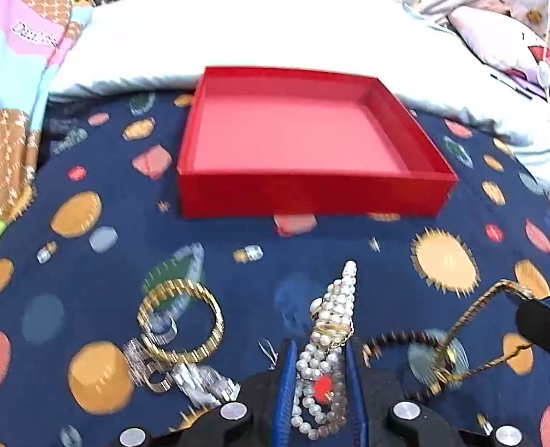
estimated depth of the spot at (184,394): 179 millimetres.
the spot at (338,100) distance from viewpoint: 454 millimetres.
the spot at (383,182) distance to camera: 267 millimetres.
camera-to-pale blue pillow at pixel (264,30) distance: 583 millimetres.
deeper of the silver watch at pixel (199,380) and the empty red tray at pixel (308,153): The empty red tray.
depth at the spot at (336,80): 433 millimetres.
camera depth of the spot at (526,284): 256 millimetres.
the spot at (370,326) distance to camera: 221 millimetres.
